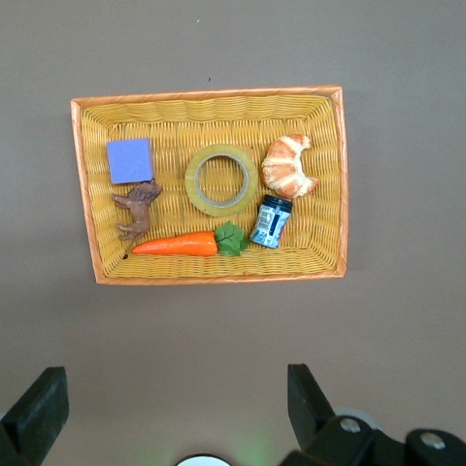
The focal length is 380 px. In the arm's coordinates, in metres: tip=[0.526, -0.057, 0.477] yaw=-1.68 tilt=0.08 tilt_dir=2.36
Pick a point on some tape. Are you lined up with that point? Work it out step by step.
Tape: pixel (213, 208)
Going straight down, the gripper lands at: (207, 219)
Gap right in the image: about 0.009 m
Gap up in the image: about 0.024 m
Image right, in the arm's axes = (cos(yaw), sin(yaw)) = (cos(-1.68), sin(-1.68)) = (-0.109, -0.994)
Image up, in the arm's axes = (-sin(yaw), cos(yaw)) = (0.994, -0.109)
Move = gap right * image right + gap up * image up = 0.009 * (-0.109, -0.994) + 0.024 * (0.994, -0.109) = (0.023, -0.012) m
Goal = tip + move = (0.526, -0.057) + (0.023, -0.012) = (0.549, -0.069) m
Distance to move = sqrt(0.023^2 + (-0.012)^2) = 0.026 m
Lined up (within 0.02 m)? 0.026 >= 0.02, so no
